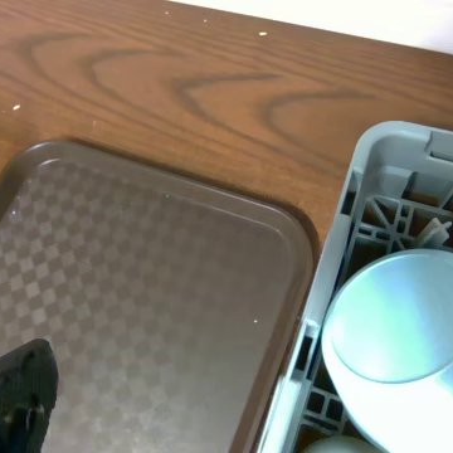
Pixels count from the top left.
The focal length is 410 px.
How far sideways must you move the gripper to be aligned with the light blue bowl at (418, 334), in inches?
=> From here, 3.3in to the right.
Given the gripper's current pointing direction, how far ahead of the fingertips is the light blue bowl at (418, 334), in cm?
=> Around 9.0cm forward.
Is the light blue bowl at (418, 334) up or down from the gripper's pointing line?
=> Move down.
